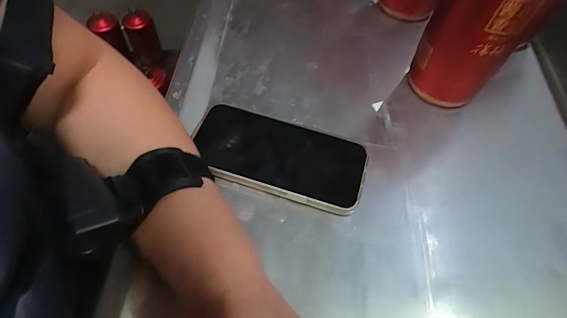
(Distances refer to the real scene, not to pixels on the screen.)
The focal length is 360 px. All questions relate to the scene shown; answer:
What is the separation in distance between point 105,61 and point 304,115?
0.612ft

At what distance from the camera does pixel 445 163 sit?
1.478ft

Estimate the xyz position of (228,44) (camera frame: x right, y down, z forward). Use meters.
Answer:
(-0.063, -0.132, 0.412)

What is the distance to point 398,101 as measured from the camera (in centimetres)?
38.7

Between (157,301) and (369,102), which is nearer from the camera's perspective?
(157,301)

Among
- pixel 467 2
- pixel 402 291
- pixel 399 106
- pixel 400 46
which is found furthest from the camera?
pixel 400 46

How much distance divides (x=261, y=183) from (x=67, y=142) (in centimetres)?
14.7

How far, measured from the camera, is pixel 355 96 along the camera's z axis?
0.397m

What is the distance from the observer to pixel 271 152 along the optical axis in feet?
1.055

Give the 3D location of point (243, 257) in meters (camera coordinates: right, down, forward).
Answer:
(-0.023, 0.056, 0.205)

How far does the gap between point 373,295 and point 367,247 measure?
37 millimetres

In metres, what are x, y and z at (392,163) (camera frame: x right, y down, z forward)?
(0.108, 0.005, 0.356)

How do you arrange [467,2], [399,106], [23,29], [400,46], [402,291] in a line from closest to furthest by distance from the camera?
1. [23,29]
2. [402,291]
3. [467,2]
4. [399,106]
5. [400,46]

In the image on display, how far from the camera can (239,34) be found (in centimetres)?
41.7

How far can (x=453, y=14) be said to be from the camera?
0.327m

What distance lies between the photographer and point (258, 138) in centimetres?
33.2

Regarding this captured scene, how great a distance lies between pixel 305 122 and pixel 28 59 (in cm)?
23.2

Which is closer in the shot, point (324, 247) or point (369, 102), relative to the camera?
point (324, 247)

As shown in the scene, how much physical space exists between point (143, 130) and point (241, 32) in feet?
0.674

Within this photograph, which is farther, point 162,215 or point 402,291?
point 402,291

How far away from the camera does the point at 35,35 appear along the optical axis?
22.4 centimetres

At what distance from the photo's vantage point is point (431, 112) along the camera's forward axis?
38.1 centimetres
